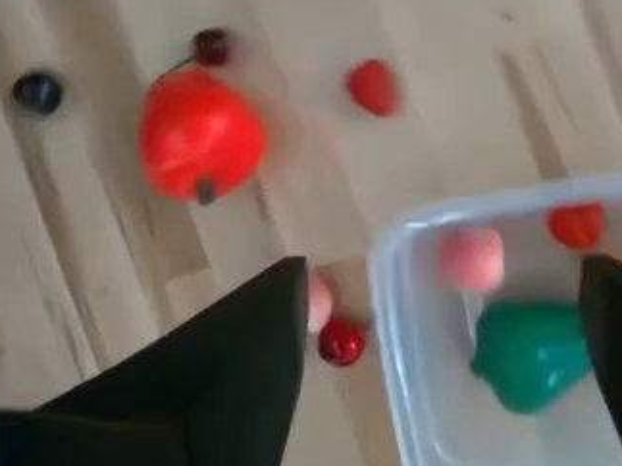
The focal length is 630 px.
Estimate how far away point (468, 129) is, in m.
0.304
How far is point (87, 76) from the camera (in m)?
0.340
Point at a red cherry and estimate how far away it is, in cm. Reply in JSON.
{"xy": [339, 337], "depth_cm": 30.5}
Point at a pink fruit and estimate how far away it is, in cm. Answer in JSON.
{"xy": [472, 251], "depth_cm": 27.8}
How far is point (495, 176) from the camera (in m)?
0.303
